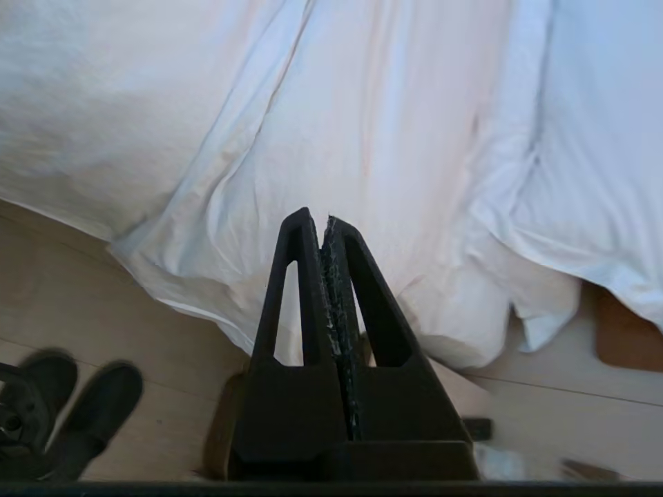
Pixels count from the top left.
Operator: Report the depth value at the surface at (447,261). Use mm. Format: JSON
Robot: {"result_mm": 794}
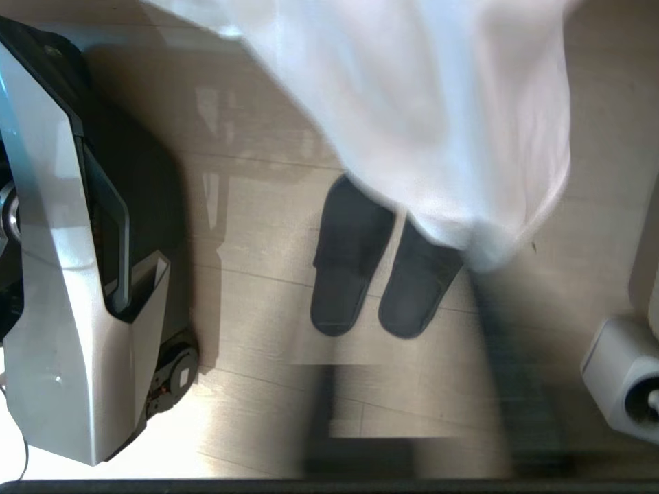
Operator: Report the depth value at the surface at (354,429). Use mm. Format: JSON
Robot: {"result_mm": 839}
